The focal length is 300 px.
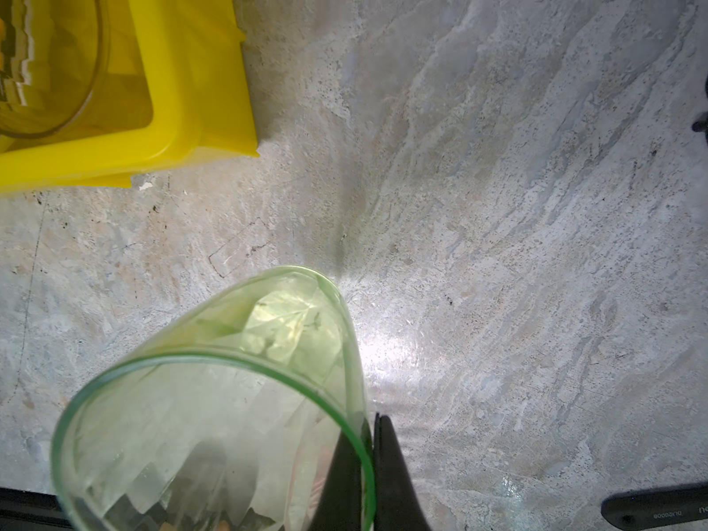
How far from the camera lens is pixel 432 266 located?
0.210 meters

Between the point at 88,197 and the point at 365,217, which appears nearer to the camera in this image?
the point at 365,217

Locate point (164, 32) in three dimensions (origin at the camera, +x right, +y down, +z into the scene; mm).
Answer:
(-69, -80, 111)

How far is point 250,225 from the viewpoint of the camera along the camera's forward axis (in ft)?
0.735

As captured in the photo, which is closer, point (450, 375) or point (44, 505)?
point (450, 375)

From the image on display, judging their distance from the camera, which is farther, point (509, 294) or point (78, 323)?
point (78, 323)

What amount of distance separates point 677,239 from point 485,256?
4.67 inches

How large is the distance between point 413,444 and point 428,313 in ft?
0.343

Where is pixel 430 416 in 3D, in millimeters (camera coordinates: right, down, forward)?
(61, 111, 234)

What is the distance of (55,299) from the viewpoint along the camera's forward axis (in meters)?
0.264

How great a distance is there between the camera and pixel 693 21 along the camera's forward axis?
15.9 centimetres

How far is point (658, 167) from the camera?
0.176 m

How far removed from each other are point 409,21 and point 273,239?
0.160 m

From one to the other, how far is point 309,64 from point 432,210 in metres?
0.121

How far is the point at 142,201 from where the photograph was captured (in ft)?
0.766

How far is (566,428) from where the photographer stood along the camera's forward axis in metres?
0.219

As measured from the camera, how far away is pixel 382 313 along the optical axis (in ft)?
0.730

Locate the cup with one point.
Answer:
(213, 414)
